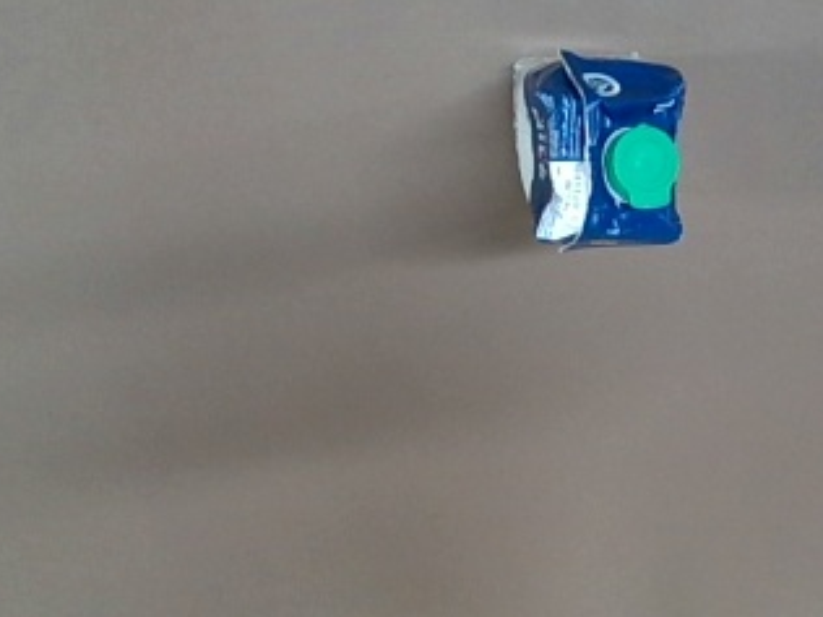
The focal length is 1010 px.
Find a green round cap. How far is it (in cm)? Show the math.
Location: (641, 157)
Edges: (641, 126), (641, 206)
Apparent span = 206 - 126 = 80 px
Actual span ~ 3.4 cm
Distance from the camera = focal length * actual span / apparent span = 1010 * 3.4 / 80 = 42.9 cm
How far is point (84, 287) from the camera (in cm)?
64.3
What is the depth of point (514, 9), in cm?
59.7
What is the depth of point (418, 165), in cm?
62.3
